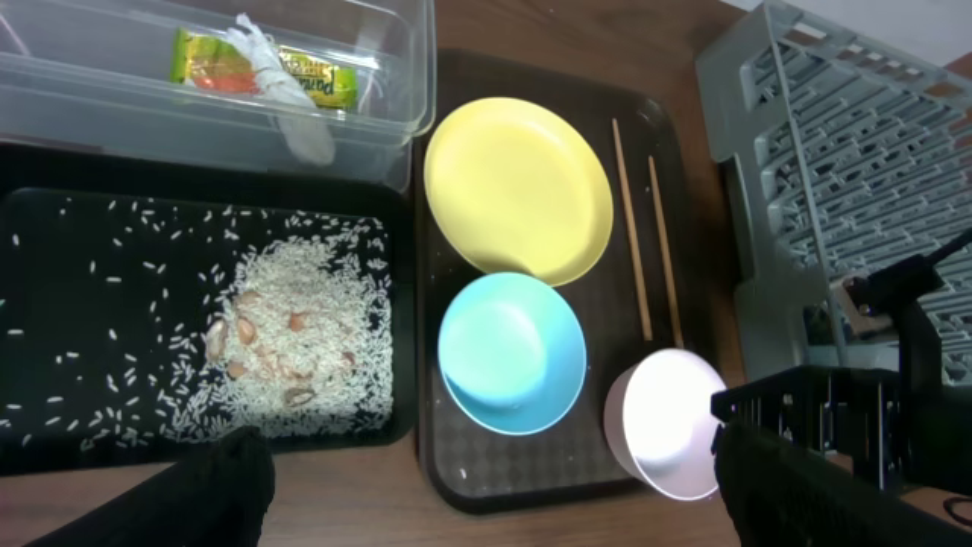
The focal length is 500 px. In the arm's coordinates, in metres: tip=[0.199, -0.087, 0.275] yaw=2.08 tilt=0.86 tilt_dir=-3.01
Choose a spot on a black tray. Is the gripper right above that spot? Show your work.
Black tray: at (63, 304)
Where the gripper would land: (326, 438)
Offset right in the image ≈ -0.167 m
Offset up in the image ≈ 0.077 m
Image right, in the arm's axes = (cos(yaw), sin(yaw)) = (cos(2.08), sin(2.08)) = (-0.487, 0.873)
Image up, in the arm's axes = (-sin(yaw), cos(yaw)) = (-0.873, -0.487)
Move = offset right · image right + offset up · image up = -0.167 · (-0.487, 0.873) + 0.077 · (-0.873, -0.487) = (0.014, -0.183) m
New position = tip + move = (0.199, -0.087) + (0.014, -0.183) = (0.213, -0.270) m
Distance to move = √(0.014² + (-0.183)²) = 0.184 m
Lined up (within 0.02 m)? 0.184 ≥ 0.02, so no
